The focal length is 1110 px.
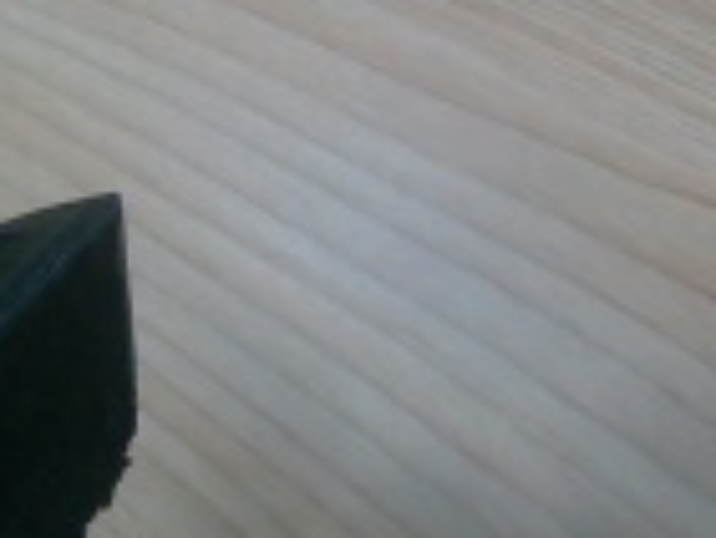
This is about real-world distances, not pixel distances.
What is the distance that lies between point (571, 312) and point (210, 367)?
0.160 ft

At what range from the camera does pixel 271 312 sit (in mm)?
153

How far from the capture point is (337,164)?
0.543 ft

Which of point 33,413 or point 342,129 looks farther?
point 342,129

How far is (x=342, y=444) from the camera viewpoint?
0.14m

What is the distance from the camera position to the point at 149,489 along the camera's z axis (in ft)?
0.46

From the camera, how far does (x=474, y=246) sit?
6.13 inches

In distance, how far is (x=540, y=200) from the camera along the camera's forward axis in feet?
0.52

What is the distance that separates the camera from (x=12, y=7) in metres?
0.19

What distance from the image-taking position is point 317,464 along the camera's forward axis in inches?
5.54

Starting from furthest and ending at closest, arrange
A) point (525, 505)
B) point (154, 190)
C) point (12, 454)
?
point (154, 190), point (525, 505), point (12, 454)

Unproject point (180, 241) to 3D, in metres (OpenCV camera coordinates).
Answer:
(-0.025, -0.004, 0.161)

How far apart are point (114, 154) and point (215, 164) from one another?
0.052ft

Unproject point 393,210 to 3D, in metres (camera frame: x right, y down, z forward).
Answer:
(0.005, -0.009, 0.160)

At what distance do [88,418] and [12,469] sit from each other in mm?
13

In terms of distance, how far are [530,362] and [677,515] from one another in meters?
0.03

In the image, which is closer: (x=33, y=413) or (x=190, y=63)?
(x=33, y=413)

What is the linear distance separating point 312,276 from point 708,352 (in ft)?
0.18

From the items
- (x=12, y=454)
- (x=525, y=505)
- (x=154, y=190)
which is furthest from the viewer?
(x=154, y=190)

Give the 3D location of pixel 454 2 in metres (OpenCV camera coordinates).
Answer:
(0.016, -0.044, 0.181)

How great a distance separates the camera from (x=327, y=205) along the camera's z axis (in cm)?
16.2

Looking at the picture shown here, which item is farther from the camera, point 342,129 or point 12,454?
point 342,129
